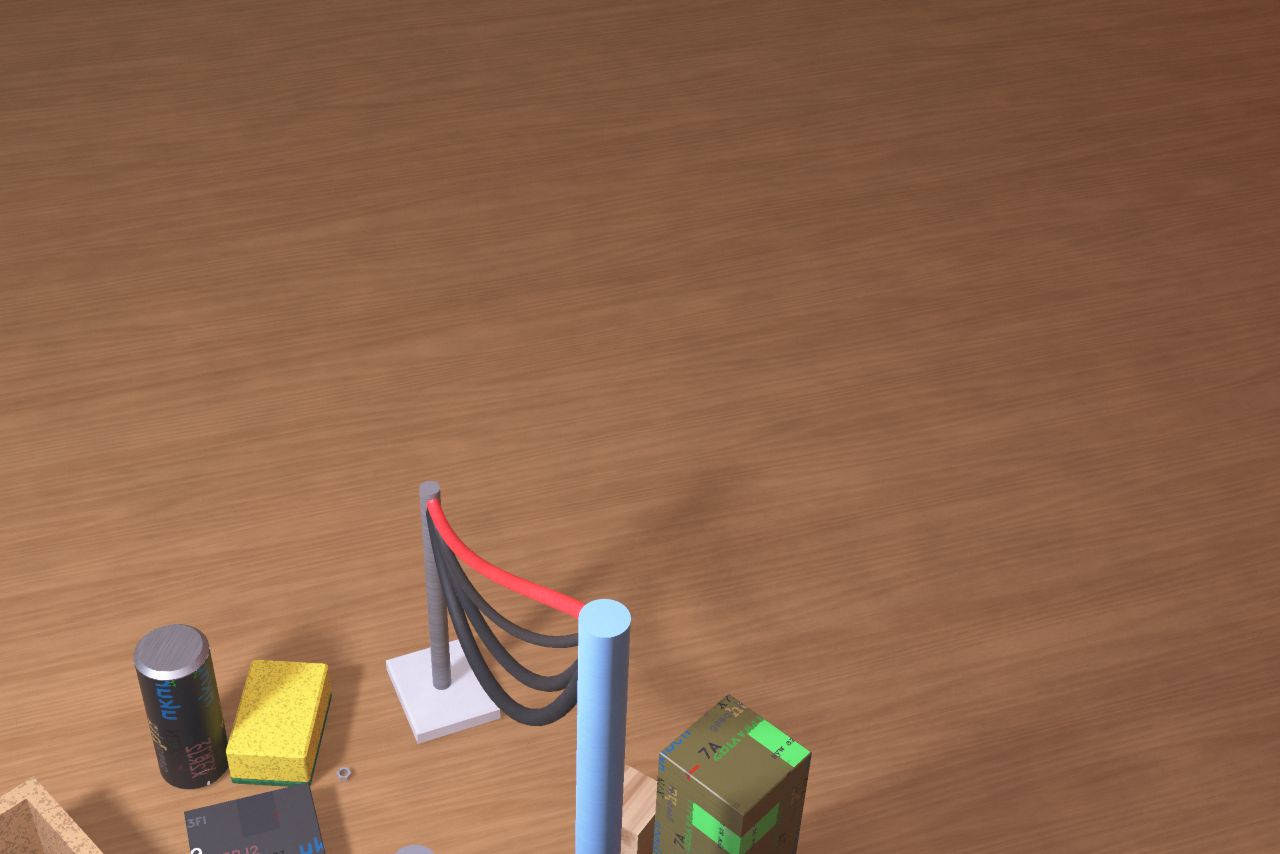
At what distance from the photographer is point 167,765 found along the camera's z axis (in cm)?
129.4

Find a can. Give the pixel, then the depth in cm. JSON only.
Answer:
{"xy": [182, 705], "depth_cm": 124.6}

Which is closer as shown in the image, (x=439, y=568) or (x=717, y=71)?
(x=439, y=568)

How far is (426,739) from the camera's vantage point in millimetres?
1351

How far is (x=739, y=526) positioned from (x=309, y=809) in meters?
0.471

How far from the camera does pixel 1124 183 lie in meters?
1.991

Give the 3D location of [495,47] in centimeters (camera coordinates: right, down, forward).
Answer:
(-18.1, -47.6, 218.0)

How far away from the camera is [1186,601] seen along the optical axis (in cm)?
149.6

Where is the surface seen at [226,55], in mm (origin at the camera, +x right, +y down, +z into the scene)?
(-510, -458, 2143)

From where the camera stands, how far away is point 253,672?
135.1 centimetres

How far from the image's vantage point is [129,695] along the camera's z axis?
1380 mm

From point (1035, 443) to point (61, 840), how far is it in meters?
0.933

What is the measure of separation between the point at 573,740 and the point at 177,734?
0.987 feet

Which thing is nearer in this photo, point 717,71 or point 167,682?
point 167,682

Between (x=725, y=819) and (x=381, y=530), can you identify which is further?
(x=381, y=530)

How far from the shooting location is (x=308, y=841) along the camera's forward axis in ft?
4.103

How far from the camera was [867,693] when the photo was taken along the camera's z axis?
140.6cm

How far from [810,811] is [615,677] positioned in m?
0.453
